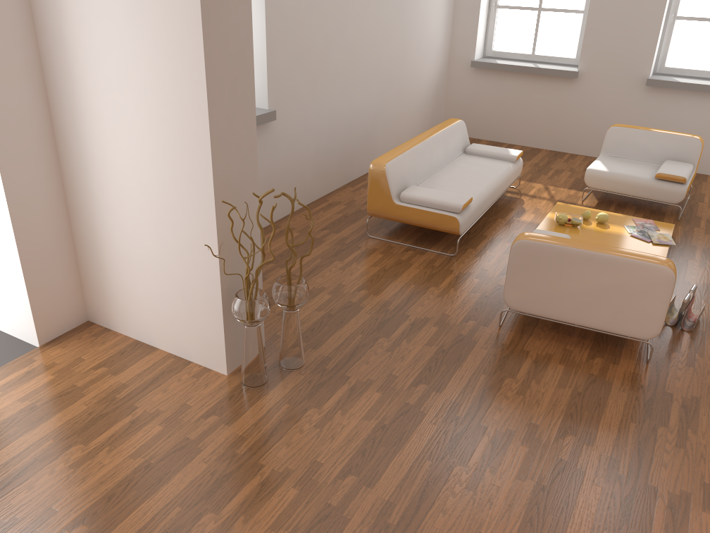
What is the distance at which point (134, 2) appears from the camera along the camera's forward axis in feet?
9.25

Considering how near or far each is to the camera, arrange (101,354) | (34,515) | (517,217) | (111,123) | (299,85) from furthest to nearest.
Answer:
(517,217) → (299,85) → (101,354) → (111,123) → (34,515)

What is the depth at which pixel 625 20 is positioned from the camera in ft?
23.3

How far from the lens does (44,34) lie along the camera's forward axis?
3.19 m

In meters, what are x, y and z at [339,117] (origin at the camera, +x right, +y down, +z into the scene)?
(-0.15, -1.45, 6.10)

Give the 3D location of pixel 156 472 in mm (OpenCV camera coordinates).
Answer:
(-896, 928, 2812)

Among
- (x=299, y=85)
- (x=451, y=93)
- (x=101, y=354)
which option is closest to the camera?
(x=101, y=354)

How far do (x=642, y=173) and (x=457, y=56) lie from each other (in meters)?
3.20

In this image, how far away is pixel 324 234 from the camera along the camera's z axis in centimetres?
533

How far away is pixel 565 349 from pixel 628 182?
2.81 metres

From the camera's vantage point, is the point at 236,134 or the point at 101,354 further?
the point at 101,354

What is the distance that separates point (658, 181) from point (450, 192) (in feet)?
7.17

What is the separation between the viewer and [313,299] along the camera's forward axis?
4290 mm

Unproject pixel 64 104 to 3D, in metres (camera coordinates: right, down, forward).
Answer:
(-1.54, -0.86, 3.31)

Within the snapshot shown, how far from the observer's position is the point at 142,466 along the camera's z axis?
9.33ft

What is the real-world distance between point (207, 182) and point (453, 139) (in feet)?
12.3

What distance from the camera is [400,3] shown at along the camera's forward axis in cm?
666

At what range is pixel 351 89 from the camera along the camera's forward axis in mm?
6188

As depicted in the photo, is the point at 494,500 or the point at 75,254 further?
the point at 75,254

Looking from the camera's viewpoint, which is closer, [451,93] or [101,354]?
[101,354]

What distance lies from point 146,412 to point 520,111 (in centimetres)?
642

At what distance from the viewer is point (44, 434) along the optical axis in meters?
3.01

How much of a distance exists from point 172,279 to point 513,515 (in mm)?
2082
